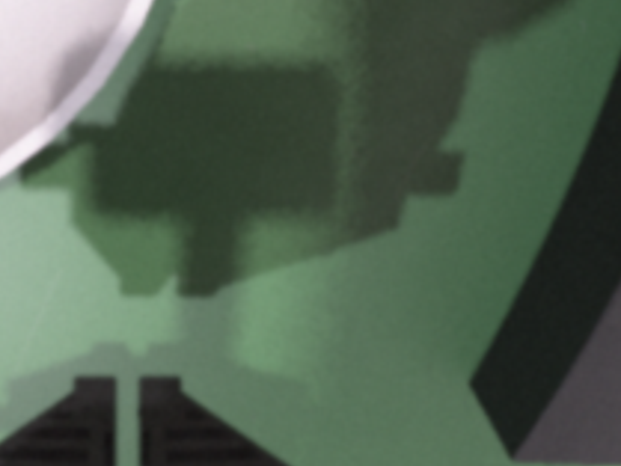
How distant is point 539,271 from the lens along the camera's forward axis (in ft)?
0.63

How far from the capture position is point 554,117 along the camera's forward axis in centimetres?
17.8

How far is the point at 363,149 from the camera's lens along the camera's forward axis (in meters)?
0.17

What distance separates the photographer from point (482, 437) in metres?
0.23

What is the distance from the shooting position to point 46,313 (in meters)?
0.17

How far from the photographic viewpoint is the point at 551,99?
17.5 centimetres
